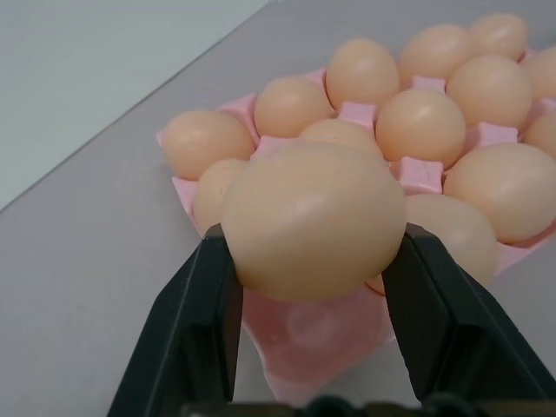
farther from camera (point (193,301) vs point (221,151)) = point (221,151)
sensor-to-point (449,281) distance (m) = 0.07
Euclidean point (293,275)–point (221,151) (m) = 0.08
